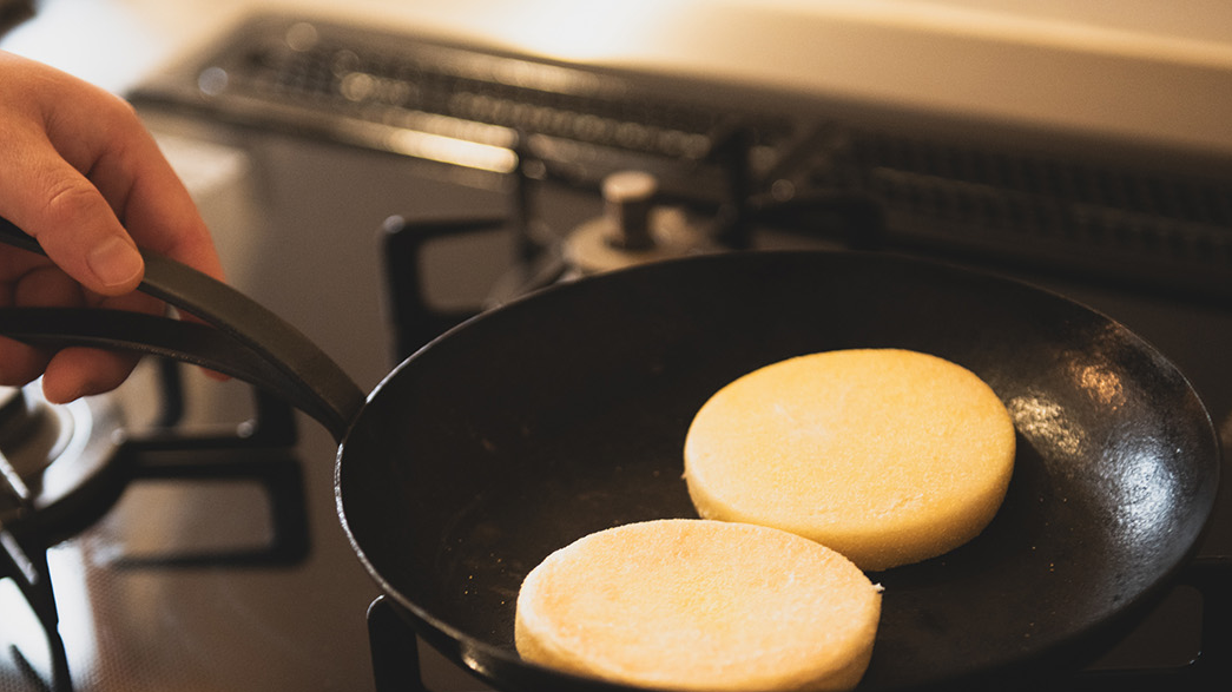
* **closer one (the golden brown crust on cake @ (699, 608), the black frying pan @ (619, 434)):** golden brown crust on cake
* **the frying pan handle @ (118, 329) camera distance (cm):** 51.8
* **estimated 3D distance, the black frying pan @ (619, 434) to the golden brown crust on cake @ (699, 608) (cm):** 12.7
